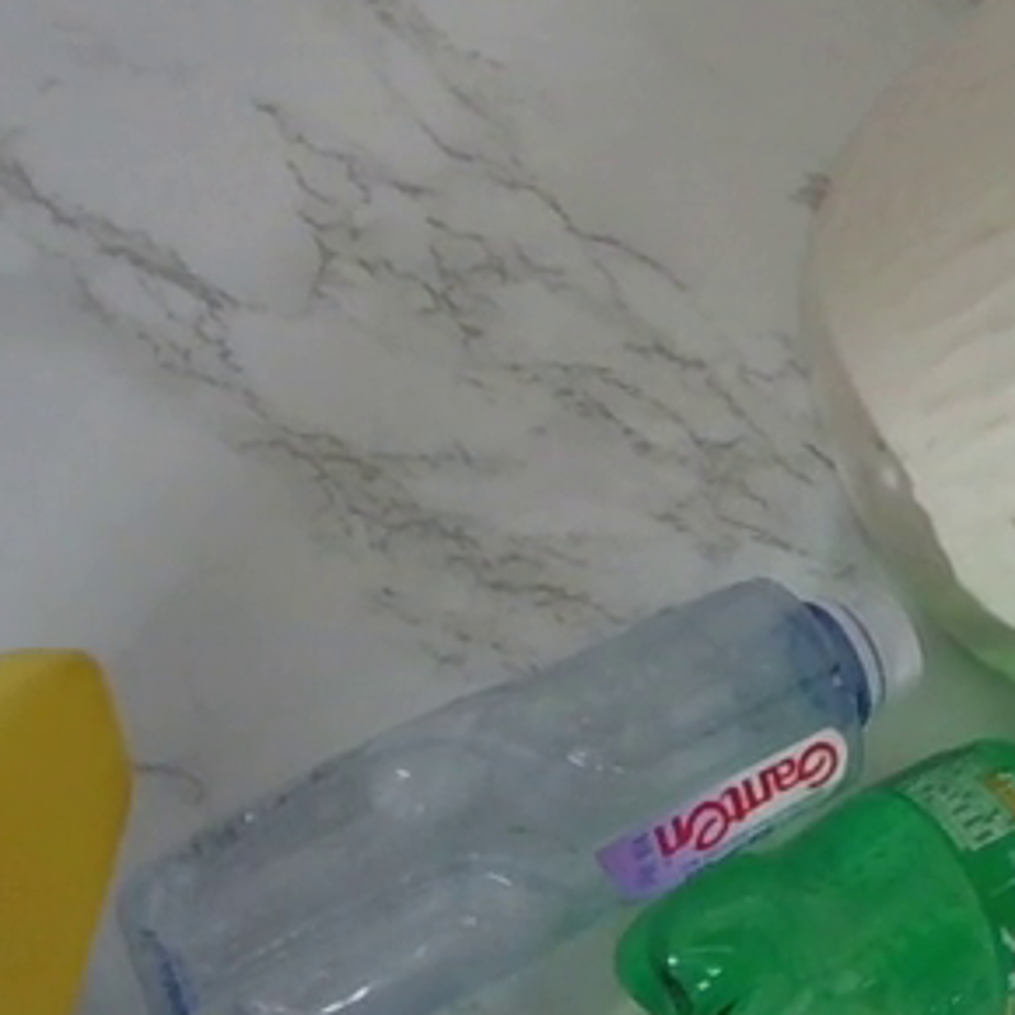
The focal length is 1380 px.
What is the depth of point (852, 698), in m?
0.315
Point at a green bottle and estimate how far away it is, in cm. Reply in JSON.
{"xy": [824, 967], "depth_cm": 28.7}
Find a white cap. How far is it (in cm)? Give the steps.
Pixel: (862, 607)
Opposite edges: (851, 587), (901, 691)
Span in pixels = √((901 − 851)² + (691 − 587)²) = 115 px
Real span ≈ 2.7 cm
Depth = focal length × real span ÷ span in pixels = 1380 × 2.7 ÷ 115 = 32.4 cm
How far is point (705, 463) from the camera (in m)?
0.372
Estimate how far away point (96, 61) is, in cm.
33.6
